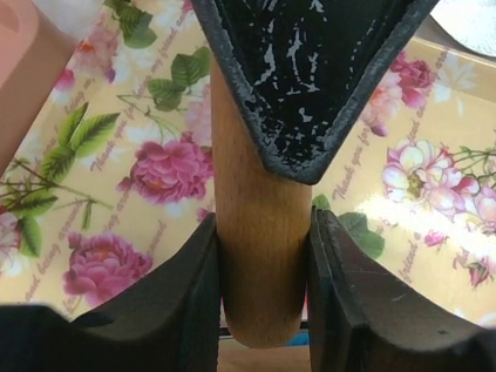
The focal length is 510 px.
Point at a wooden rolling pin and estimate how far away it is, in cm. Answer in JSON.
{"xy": [262, 202], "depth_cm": 11.0}
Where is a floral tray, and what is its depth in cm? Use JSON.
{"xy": [448, 182], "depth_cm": 21.4}
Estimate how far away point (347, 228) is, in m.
0.207
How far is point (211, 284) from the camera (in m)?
0.093
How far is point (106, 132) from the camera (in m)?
0.224
